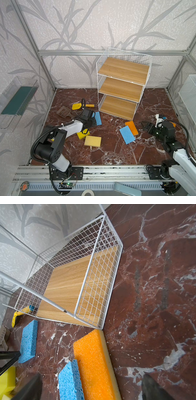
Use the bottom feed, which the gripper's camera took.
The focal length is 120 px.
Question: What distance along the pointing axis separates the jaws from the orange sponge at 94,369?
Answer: 79 mm

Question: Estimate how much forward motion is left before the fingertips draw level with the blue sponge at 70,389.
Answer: 67 mm

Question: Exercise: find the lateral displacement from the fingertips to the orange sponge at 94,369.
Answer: Right 9 mm

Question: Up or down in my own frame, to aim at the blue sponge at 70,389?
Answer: Down

